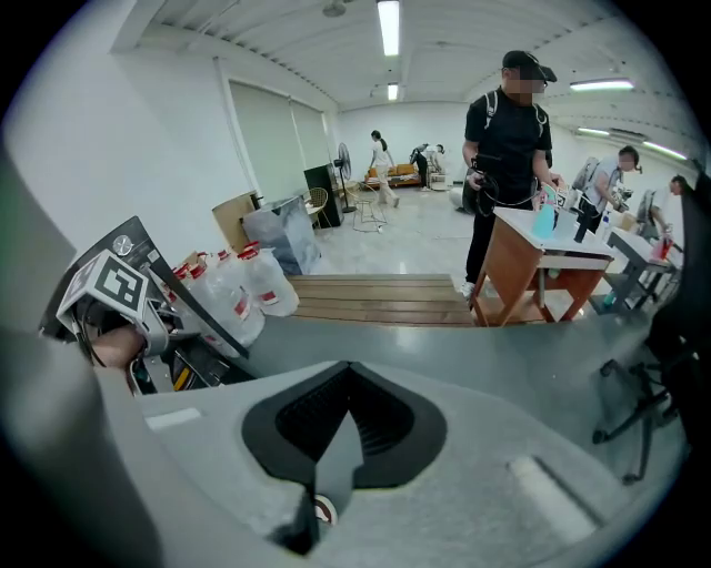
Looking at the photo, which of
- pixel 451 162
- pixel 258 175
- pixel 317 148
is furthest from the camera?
pixel 451 162

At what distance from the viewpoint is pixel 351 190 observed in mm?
3872

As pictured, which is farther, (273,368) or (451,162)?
(451,162)

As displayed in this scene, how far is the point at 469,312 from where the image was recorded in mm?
883

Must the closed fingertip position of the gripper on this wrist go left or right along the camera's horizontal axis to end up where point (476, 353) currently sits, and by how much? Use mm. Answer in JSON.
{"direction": "right", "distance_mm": 547}

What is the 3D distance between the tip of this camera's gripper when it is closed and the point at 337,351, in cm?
71.1

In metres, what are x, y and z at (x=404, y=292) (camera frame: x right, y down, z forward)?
(0.373, 0.093, 1.167)

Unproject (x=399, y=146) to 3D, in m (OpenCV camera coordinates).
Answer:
(1.410, -4.033, 4.205)

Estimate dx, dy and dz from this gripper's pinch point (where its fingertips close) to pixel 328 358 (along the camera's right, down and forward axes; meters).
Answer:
(-0.107, 0.315, 0.619)

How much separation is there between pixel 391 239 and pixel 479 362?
1.844 metres

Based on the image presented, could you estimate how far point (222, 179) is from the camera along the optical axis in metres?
1.214

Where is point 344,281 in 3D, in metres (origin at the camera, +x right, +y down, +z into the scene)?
(-0.069, 0.015, 1.429)

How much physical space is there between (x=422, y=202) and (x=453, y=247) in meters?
2.051

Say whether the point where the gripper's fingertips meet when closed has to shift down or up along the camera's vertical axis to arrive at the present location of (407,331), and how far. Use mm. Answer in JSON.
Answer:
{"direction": "down", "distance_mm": 201}

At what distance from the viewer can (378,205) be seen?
3.508 m

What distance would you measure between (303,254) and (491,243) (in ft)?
5.300

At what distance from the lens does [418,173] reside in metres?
4.330

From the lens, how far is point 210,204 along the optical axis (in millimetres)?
1140

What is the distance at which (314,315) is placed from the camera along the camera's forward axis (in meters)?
1.073

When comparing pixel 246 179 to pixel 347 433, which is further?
pixel 246 179

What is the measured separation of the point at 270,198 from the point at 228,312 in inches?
77.36

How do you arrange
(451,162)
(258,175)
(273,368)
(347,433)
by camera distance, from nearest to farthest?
(347,433) < (273,368) < (258,175) < (451,162)

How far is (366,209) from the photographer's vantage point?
11.246ft

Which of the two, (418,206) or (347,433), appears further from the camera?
(418,206)

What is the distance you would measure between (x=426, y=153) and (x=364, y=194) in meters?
2.171

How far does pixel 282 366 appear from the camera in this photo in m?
0.720

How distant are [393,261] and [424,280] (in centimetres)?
54.3
